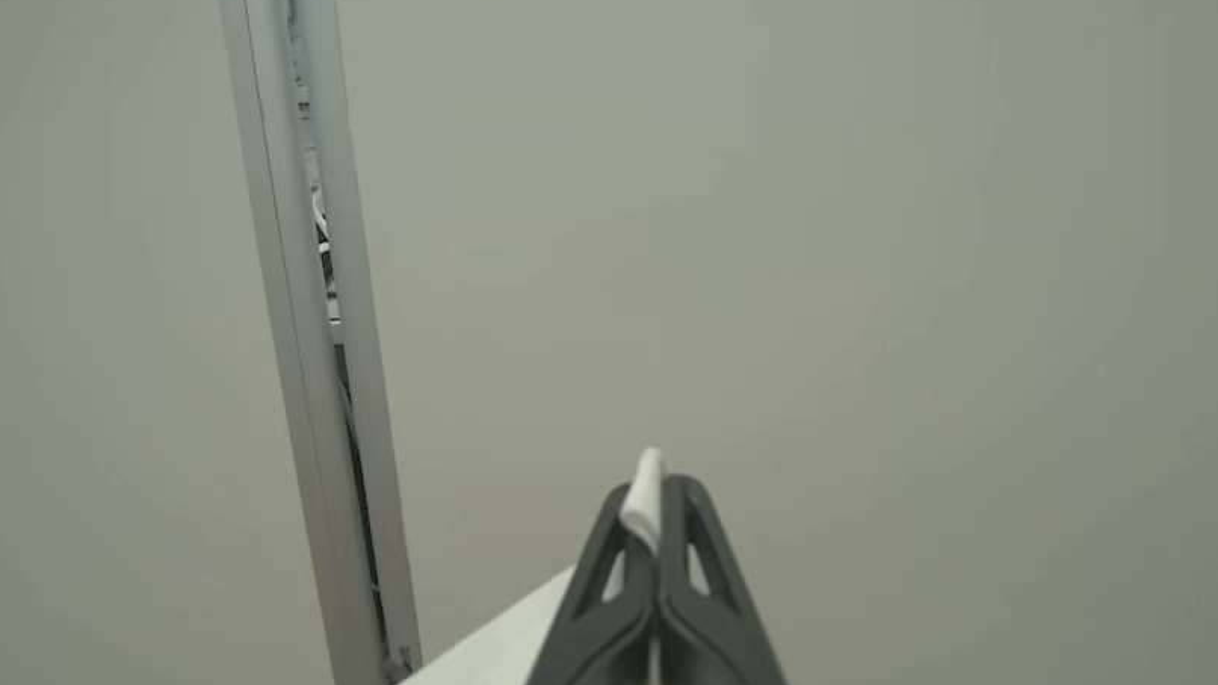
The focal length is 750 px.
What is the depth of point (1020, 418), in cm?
46.2
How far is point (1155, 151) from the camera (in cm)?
41.6
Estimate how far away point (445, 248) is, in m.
0.499
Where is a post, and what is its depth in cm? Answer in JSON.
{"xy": [316, 285], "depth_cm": 49.2}
